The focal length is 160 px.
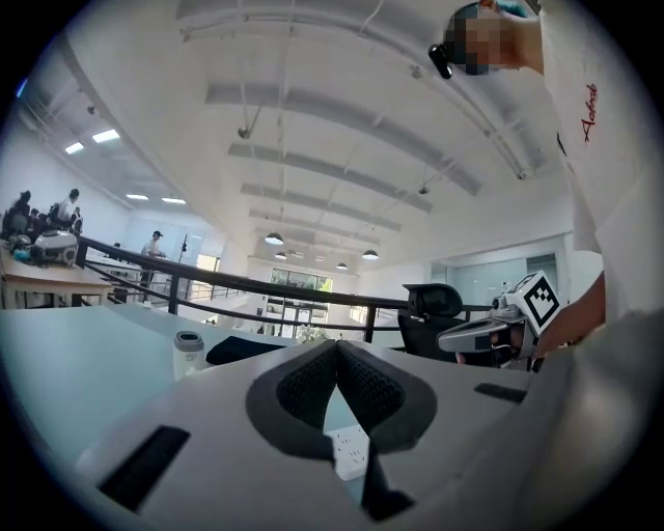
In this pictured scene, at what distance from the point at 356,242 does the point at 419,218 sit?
2.828m

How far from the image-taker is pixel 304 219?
566.3 centimetres

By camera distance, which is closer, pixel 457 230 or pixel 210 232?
pixel 457 230

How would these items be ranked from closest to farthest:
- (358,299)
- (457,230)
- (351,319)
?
(358,299) → (457,230) → (351,319)

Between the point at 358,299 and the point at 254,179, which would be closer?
the point at 358,299

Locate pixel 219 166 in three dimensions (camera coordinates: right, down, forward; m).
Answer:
(-2.636, -2.208, 2.787)

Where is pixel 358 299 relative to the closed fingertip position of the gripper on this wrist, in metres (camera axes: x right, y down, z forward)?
(0.171, 0.219, 1.003)

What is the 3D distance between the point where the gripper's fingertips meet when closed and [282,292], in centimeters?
93.0

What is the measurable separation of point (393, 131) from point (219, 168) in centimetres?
373.2

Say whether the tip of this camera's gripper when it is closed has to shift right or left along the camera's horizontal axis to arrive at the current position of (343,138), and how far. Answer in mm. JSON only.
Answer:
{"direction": "right", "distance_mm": 182}

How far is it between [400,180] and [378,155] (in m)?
0.985

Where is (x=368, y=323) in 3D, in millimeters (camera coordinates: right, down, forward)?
(265, 465, 1125)

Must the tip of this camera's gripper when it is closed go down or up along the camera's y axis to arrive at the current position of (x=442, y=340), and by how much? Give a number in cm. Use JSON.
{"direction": "down", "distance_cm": 5.9}

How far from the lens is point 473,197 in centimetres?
302.5

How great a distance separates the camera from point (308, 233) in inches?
253.27

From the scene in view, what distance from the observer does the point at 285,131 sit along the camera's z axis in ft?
7.901

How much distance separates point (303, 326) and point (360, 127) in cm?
286.0

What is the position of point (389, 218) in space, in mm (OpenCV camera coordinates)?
(1929, -1519, 5137)

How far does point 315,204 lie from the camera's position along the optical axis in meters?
4.756

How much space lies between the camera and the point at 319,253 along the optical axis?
6731 millimetres

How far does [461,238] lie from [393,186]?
7.387 ft

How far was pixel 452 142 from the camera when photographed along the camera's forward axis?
1.916 m

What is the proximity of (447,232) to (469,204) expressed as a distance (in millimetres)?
976

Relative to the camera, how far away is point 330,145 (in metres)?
2.732

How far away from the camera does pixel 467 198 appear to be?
318.4 centimetres

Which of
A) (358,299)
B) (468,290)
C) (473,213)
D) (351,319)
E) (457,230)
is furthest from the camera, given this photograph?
(351,319)

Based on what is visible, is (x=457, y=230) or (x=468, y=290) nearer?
(x=457, y=230)
